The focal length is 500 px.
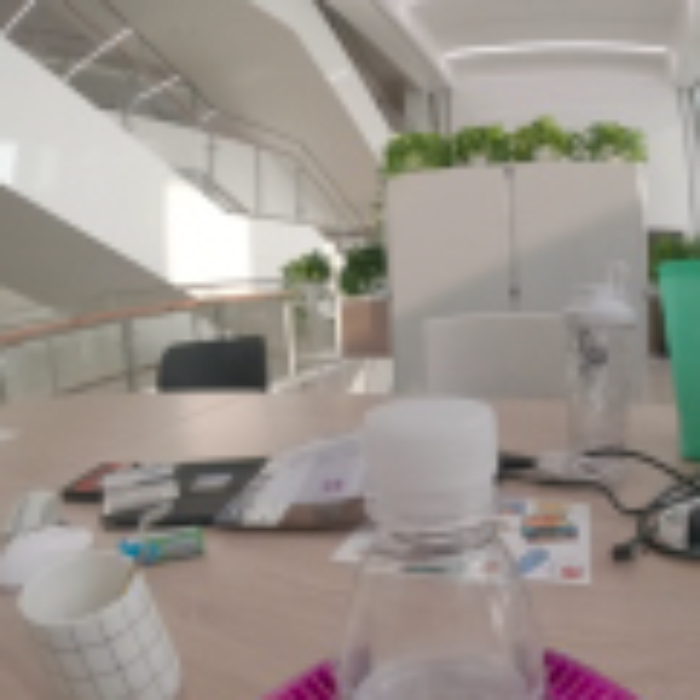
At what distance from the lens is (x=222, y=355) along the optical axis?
167.9cm

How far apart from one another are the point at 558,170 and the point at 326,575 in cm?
279.4

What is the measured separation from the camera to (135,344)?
391.0 centimetres

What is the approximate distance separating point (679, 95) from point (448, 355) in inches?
287.29

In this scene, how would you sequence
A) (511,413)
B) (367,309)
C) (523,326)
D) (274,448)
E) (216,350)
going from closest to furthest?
(274,448), (511,413), (523,326), (216,350), (367,309)

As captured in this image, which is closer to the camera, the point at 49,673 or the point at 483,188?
the point at 49,673

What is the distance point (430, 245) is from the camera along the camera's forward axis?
294.8 cm

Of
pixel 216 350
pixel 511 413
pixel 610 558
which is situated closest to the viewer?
pixel 610 558

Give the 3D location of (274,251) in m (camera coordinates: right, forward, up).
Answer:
(-0.833, 5.397, 1.081)

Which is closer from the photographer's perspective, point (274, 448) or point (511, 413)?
point (274, 448)

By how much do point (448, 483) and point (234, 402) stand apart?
1.055 m

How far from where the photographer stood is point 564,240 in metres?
2.607

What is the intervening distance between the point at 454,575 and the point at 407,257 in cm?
300.3

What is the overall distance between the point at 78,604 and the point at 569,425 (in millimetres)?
534

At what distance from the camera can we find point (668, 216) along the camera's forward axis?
5.783m

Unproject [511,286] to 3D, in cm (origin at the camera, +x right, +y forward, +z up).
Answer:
(89.6, 276.1, 38.4)

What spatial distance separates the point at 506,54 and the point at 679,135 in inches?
112.93

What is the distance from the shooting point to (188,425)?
0.928 m

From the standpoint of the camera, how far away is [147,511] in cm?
49.5

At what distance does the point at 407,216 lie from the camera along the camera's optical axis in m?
2.996

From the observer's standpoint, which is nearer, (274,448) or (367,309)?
(274,448)

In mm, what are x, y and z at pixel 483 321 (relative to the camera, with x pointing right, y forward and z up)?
(274, 1036, 66)

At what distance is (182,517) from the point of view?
477 mm
